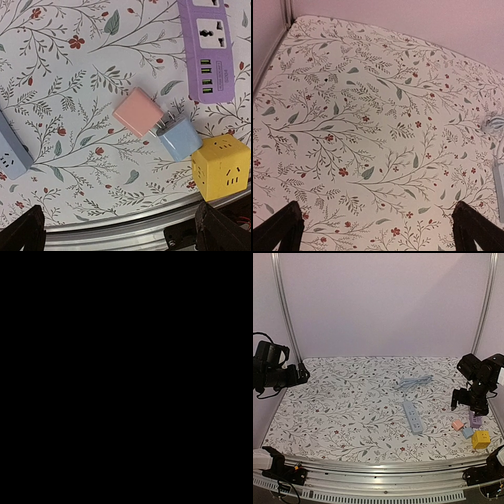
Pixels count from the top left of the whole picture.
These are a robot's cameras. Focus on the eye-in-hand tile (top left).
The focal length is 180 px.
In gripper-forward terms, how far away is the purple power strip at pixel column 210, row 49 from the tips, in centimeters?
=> approx. 11.9 cm
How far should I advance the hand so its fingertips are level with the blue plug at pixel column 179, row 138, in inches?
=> approx. 4.2 in
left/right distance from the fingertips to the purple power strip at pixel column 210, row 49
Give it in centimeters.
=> 9.8 cm to the right
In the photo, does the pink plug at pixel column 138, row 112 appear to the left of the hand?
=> nope
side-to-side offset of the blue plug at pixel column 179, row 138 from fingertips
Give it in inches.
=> 2.7 in to the right
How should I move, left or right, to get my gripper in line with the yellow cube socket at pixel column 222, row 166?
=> right
